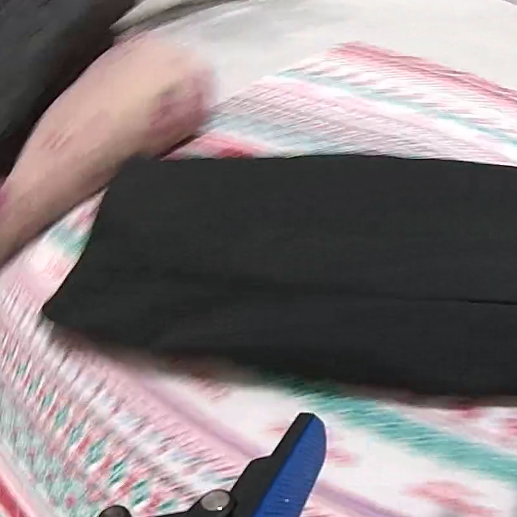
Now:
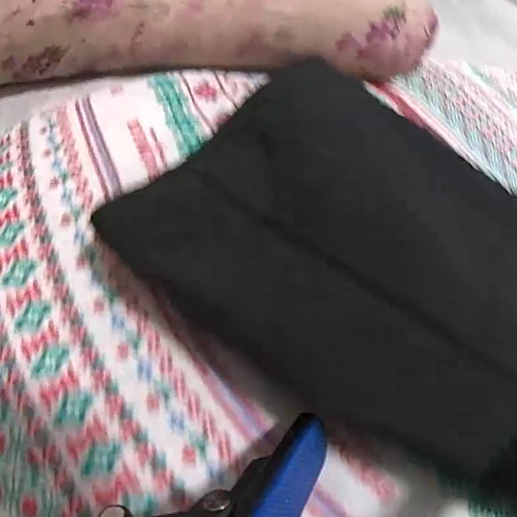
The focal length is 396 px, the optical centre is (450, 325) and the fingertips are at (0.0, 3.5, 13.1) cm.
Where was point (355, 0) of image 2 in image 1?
[137, 104]
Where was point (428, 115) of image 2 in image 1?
[232, 141]
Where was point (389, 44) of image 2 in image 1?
[168, 119]
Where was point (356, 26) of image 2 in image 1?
[142, 122]
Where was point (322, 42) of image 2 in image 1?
[128, 148]
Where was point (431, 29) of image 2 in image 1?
[197, 84]
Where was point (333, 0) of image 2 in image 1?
[123, 116]
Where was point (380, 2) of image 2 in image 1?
[154, 94]
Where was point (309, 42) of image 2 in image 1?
[118, 153]
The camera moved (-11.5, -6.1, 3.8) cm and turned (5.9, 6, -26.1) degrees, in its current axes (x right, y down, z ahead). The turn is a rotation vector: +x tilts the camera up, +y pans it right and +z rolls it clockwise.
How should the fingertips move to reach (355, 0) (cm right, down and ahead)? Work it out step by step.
Match in image 1: (137, 104)
Lens distortion: too large to triangulate
Depth ≈ 15.7 cm
Right of the camera ≈ -5.2 cm
Down from the camera ≈ -17.8 cm
Offset = (right, down, depth) - fingertips = (-5.2, -17.8, 15.7) - (0.0, 3.5, 13.1) = (-5.2, -21.3, 2.6) cm
If I closed now, would that point be between the fingertips? no
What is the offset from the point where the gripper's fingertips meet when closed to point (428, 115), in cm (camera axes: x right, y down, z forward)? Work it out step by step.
Match in image 1: (232, 141)
Lens distortion: too large to triangulate
Depth ≈ 23.3 cm
Right of the camera ≈ -1.5 cm
Down from the camera ≈ -13.8 cm
Offset = (right, down, depth) - fingertips = (-1.5, -13.8, 23.3) - (0.0, 3.5, 13.1) = (-1.5, -17.3, 10.2) cm
If I closed now, would that point be between the fingertips? no
